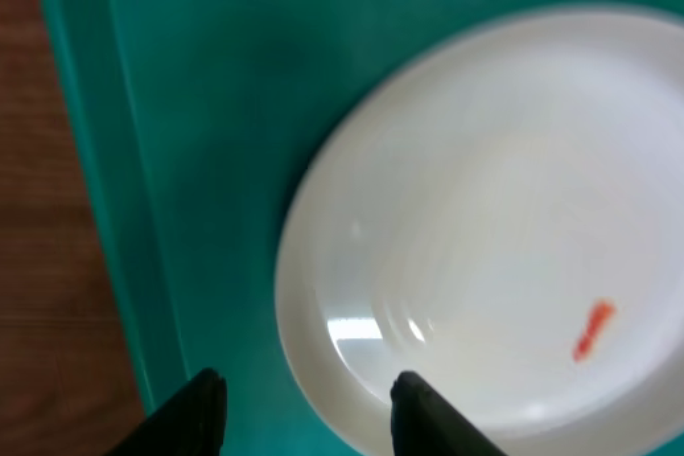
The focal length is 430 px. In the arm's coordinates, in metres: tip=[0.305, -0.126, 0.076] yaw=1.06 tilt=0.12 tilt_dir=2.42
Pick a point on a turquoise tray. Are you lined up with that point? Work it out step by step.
Turquoise tray: pixel (211, 85)
Going straight down, the gripper lands at: (302, 260)
Error right in the image: about -0.031 m
Error up in the image: about 0.064 m
Image right, in the arm's axes = (cos(yaw), sin(yaw)) = (cos(1.06), sin(1.06)) = (0.489, 0.872)
Image up, in the arm's axes = (-sin(yaw), cos(yaw)) = (-0.872, 0.489)
Move = error right * image right + error up * image up = -0.031 * (0.489, 0.872) + 0.064 * (-0.872, 0.489) = (-0.071, 0.004) m
Target = tip + move = (0.305, -0.126) + (-0.071, 0.004) = (0.234, -0.122) m
Distance to move = sqrt((-0.071)^2 + 0.004^2) = 0.071 m
Lined up (within 0.02 m)? 0.071 >= 0.02, so no
